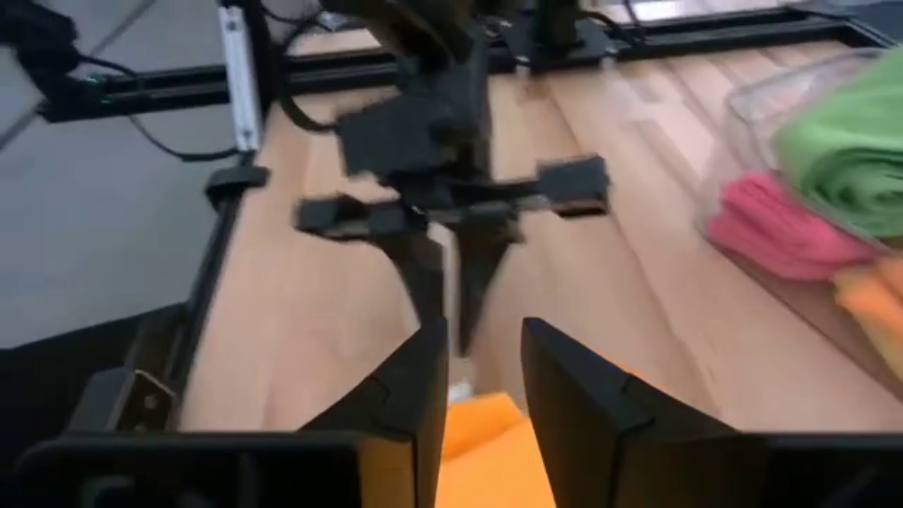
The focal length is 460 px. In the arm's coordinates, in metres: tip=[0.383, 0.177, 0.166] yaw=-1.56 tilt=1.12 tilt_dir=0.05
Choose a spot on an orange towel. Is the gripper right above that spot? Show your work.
Orange towel: pixel (494, 472)
Spot straight below the gripper: below the image
Gap right in the image ~ 0.001 m
Gap up in the image ~ 0.013 m
Image right, in the arm's axes = (cos(yaw), sin(yaw)) = (cos(-1.56), sin(-1.56)) = (0.011, -1.000)
Image up, in the arm's axes = (-sin(yaw), cos(yaw)) = (1.000, 0.011)
Move = gap right * image right + gap up * image up = 0.001 * (0.011, -1.000) + 0.013 * (1.000, 0.011) = (0.013, -0.001) m
Goal = tip + move = (0.383, 0.177) + (0.013, -0.001) = (0.396, 0.176) m
Distance to move = sqrt(0.013**2 + (-0.001)**2) = 0.013 m
Lined up (within 0.02 m)? 0.013 < 0.02, so yes
